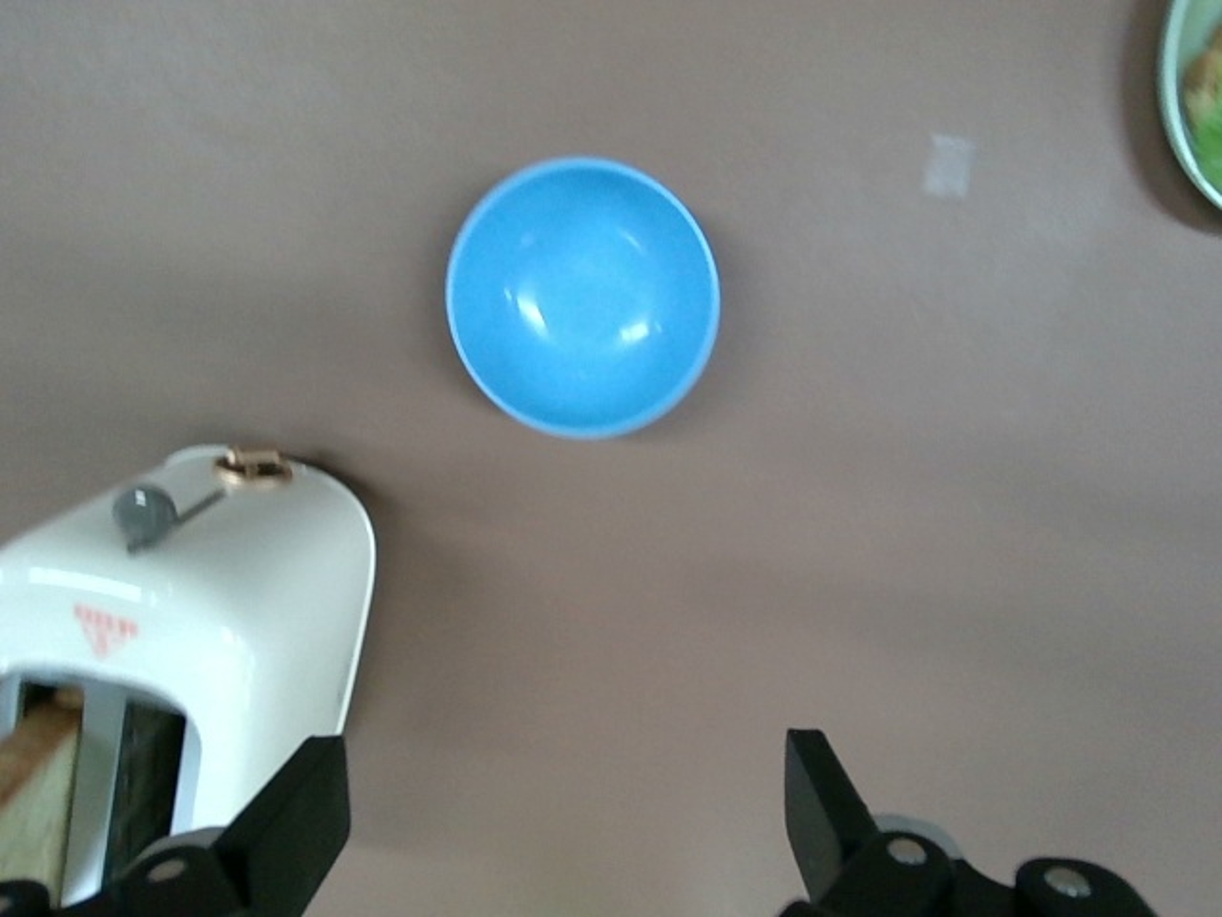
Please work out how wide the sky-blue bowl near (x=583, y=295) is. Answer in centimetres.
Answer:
13
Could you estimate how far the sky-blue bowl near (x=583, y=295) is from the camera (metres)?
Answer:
0.41
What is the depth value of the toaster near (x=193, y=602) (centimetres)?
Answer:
29
